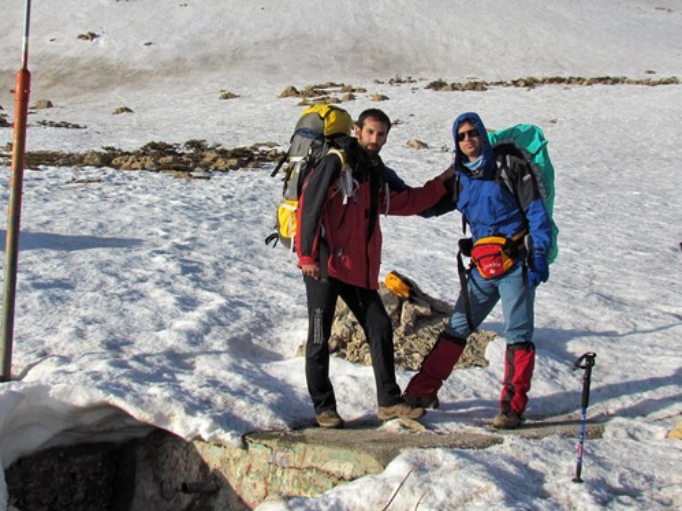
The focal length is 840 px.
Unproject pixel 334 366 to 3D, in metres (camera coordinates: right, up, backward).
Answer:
(-0.05, -0.75, -5.70)

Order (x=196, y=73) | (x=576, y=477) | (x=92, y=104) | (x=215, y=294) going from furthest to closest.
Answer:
(x=196, y=73) → (x=92, y=104) → (x=215, y=294) → (x=576, y=477)

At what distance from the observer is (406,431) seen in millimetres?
4714

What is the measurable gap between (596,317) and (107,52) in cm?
2605

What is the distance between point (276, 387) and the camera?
5.26m

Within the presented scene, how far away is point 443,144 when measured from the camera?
55.9ft

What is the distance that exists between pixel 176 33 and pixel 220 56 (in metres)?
3.03

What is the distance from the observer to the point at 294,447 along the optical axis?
14.2 feet

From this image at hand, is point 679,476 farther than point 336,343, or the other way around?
point 336,343

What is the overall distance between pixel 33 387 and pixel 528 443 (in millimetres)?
2693

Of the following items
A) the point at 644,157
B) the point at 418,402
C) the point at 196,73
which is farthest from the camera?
the point at 196,73

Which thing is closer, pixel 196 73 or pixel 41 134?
pixel 41 134

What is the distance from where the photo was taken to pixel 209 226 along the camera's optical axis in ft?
30.4

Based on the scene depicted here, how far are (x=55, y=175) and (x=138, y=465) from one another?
7630 millimetres

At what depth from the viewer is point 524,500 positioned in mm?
3803

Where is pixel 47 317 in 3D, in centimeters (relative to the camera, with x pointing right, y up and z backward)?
(-211, -45, -601)

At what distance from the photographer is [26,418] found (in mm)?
4653

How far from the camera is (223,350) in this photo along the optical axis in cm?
583

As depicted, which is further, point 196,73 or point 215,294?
point 196,73

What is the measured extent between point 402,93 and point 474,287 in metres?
19.8

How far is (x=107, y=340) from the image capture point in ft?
18.7

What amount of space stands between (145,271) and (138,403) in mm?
2795

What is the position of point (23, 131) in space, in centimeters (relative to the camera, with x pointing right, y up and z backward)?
(-183, 71, -480)
